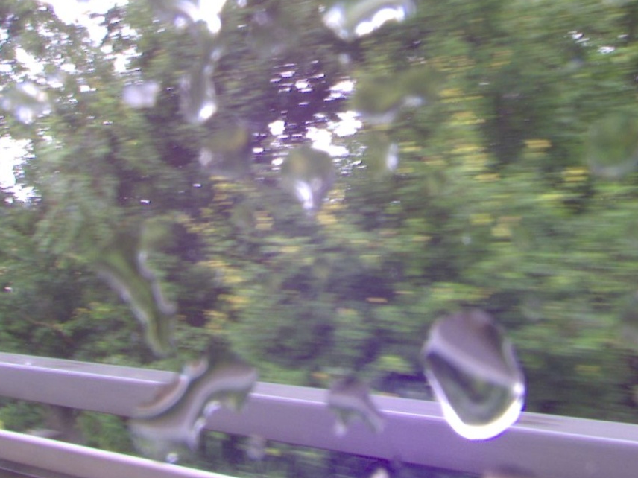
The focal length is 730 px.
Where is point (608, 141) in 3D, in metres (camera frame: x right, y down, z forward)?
(1.99, -0.64, 5.05)

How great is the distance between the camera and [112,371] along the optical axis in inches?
281

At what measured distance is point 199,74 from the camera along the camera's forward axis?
607 cm

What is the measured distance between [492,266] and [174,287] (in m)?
2.98

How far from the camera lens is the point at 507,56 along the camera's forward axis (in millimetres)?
4790

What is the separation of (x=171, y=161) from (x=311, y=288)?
7.35ft

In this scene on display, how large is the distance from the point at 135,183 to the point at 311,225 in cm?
304

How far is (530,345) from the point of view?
4041 millimetres

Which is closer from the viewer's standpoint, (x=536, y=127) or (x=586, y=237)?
(x=586, y=237)

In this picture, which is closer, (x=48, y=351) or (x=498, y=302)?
(x=498, y=302)

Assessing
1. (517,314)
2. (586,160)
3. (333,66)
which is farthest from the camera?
(333,66)

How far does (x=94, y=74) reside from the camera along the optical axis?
6652 mm

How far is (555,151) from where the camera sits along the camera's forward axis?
5.11 metres

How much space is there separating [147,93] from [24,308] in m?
2.47

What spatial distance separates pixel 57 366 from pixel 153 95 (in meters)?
2.74

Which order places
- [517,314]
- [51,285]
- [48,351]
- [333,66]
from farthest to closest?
[48,351] > [51,285] > [333,66] > [517,314]

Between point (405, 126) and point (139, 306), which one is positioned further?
point (139, 306)

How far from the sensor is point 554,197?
436cm

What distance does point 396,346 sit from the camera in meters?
4.61

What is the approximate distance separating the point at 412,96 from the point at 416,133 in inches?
11.0

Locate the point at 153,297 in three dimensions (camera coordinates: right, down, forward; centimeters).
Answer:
(-121, 41, 535)

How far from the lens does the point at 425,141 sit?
5248 millimetres

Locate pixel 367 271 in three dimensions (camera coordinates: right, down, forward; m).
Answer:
(0.29, 0.19, 4.44)
